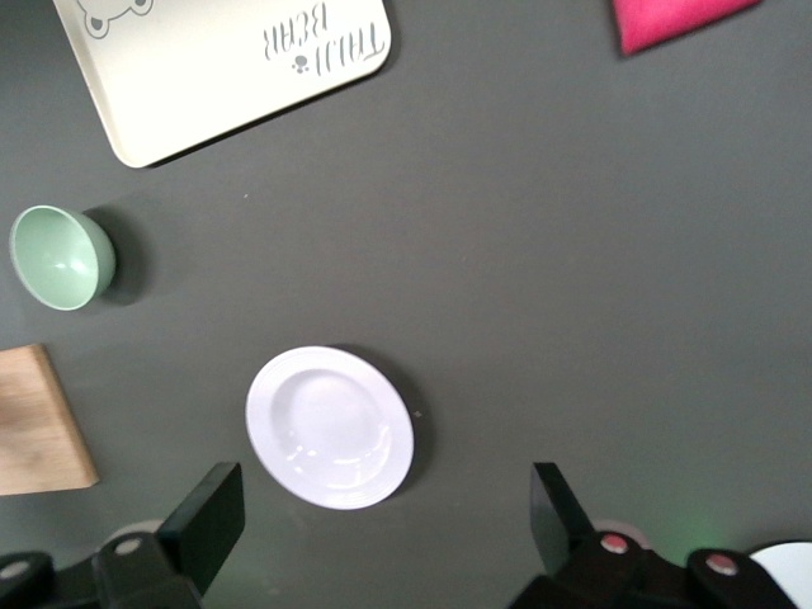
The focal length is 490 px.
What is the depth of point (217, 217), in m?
0.606
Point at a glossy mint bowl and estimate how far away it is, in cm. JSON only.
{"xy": [64, 256], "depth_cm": 65.4}
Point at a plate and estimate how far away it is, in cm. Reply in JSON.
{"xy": [331, 434], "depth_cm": 62.8}
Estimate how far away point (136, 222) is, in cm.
63.9
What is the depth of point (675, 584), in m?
0.098
